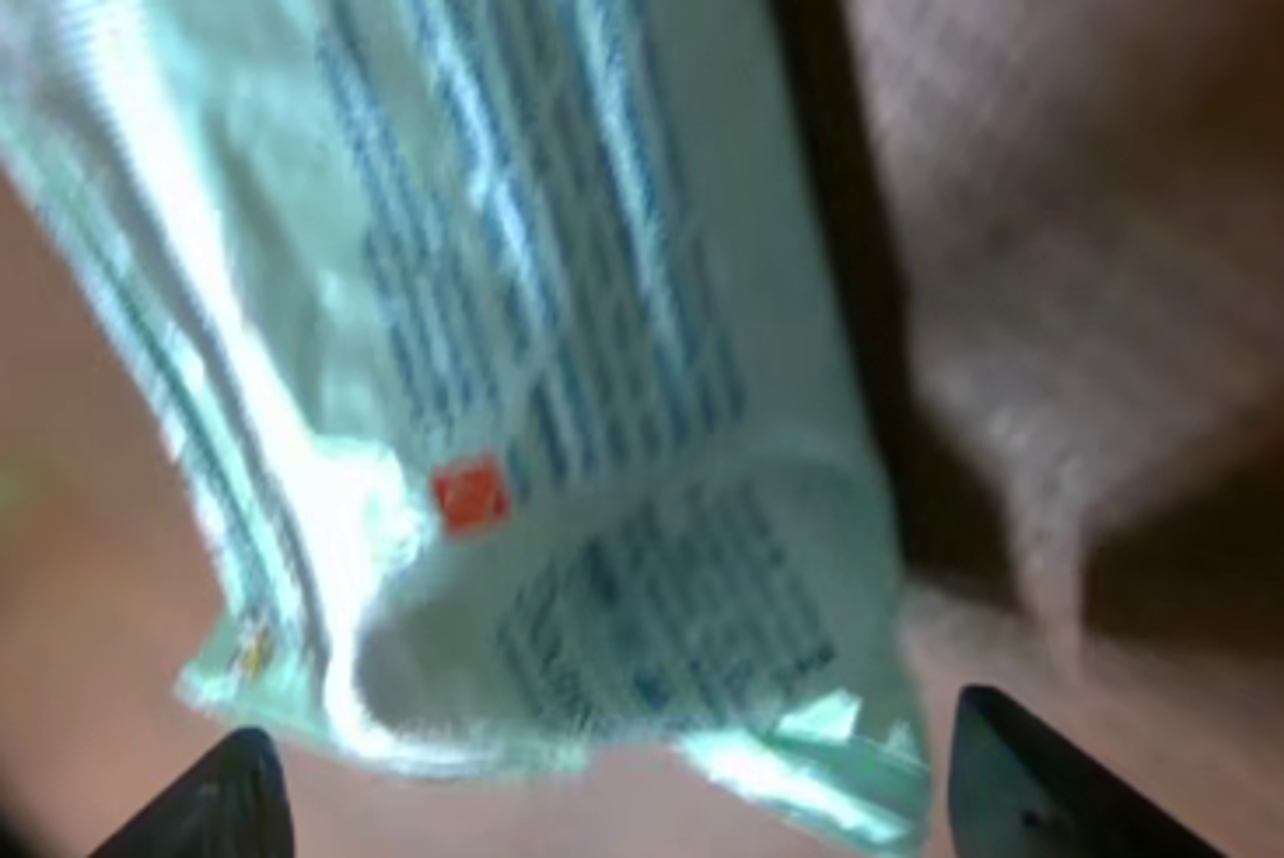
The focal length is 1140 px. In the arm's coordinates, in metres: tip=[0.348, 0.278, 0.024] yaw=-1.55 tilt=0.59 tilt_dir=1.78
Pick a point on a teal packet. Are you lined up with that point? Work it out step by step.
Teal packet: pixel (327, 8)
Going straight down, the gripper lands at: (753, 594)
Offset right in the image ≈ -0.016 m
Offset up in the image ≈ 0.063 m
Image right, in the arm's axes = (cos(yaw), sin(yaw)) = (cos(-1.55), sin(-1.55)) = (0.021, -1.000)
Image up, in the arm's axes = (-sin(yaw), cos(yaw)) = (1.000, 0.021)
Move = offset right × image right + offset up × image up = -0.016 × (0.021, -1.000) + 0.063 × (1.000, 0.021) = (0.063, 0.017) m
Goal = tip + move = (0.348, 0.278) + (0.063, 0.017) = (0.411, 0.295) m
Length of the move = √(0.063² + 0.017²) = 0.065 m
Lined up (within 0.02 m)? 0.065 ≥ 0.02, so no
